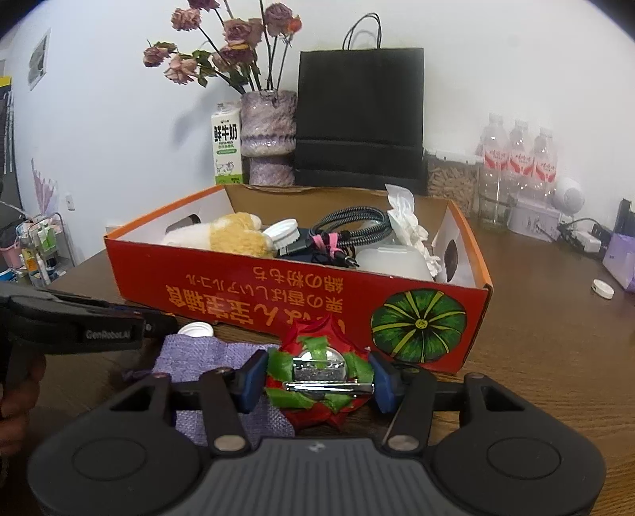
The camera sees the red-and-green hair clip located at x=318, y=373 at a depth of 5 inches.
The camera sees the spot at pixel x=560, y=177 at a depth of 18 inches.
The camera sees the spot at pixel x=236, y=280 at a depth of 8 inches.
The camera sees the spot at pixel x=149, y=394 at a depth of 3 inches.
The camera sees the spot at pixel x=291, y=159 at a depth of 24 inches.
The camera sees the spot at pixel x=166, y=382 at a depth of 3 inches.
In this image, the depth of the spot at pixel x=545, y=213 is roughly 17 inches.
Along the camera's viewing axis, the spot at pixel x=341, y=77 is 18 inches out.
